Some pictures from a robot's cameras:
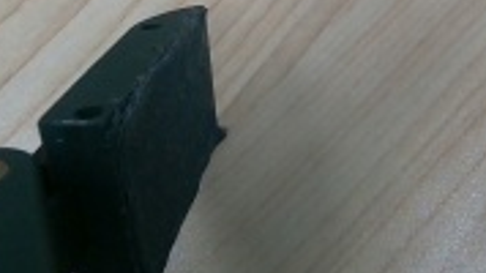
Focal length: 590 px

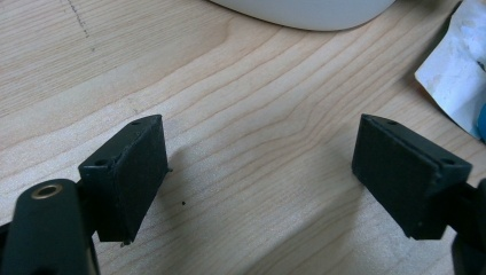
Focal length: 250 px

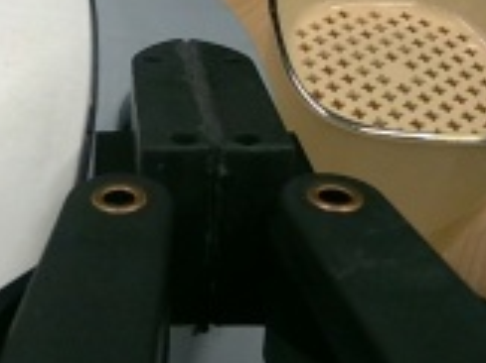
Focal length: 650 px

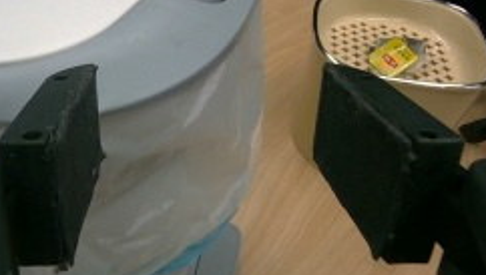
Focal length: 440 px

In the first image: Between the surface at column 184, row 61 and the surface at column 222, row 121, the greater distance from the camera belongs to the surface at column 222, row 121.
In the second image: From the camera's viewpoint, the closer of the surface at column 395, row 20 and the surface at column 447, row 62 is the surface at column 447, row 62.
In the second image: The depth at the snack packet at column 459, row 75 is 4.6 inches.
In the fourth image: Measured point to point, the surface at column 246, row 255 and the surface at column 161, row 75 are 10.3 inches apart.
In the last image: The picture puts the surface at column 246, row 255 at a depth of 14.5 inches.
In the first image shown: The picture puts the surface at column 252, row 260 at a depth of 4.0 inches.
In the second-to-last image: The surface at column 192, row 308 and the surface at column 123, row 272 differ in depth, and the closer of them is the surface at column 123, row 272.
